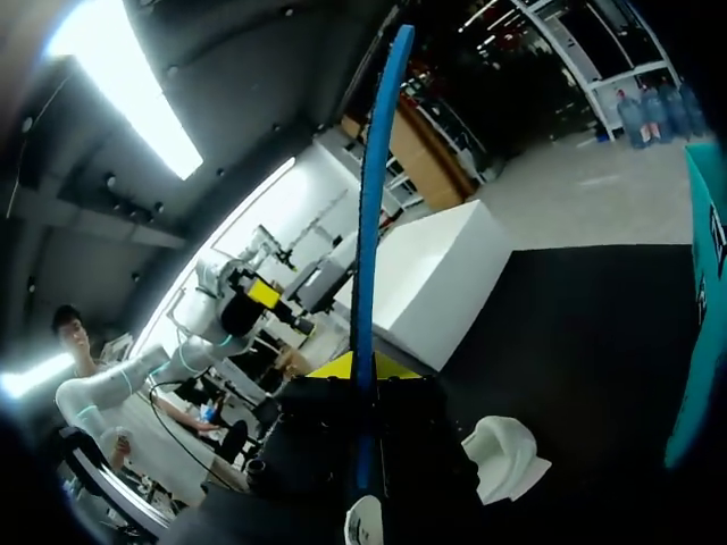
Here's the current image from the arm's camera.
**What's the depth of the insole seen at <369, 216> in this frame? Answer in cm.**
Its depth is about 8.0 cm.

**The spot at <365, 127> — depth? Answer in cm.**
Approximately 414.7 cm.

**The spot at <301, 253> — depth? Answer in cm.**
Somewhere near 429.0 cm.

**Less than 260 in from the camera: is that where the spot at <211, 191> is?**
yes

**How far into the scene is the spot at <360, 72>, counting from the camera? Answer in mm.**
About 3109 mm.

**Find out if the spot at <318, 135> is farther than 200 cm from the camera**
yes

